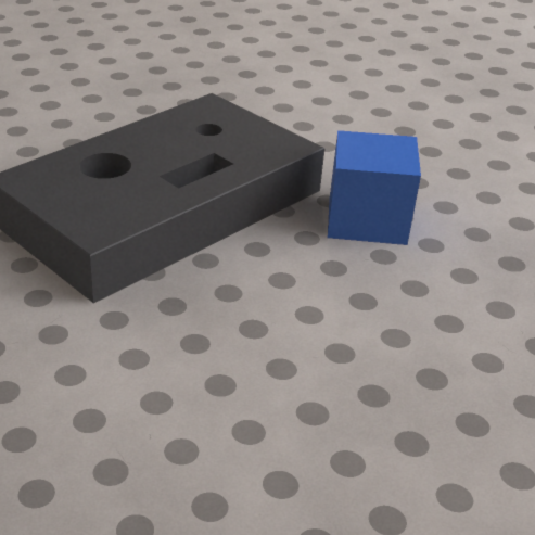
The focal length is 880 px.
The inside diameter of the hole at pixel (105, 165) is 2.4 centimeters.
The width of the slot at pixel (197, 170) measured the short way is 1.4 centimeters.
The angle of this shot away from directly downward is 54 deg.
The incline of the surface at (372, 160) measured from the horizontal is 0 deg.
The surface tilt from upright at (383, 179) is 0 deg.
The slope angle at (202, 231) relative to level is 90 deg.
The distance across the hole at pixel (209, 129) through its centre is 1.3 centimeters.
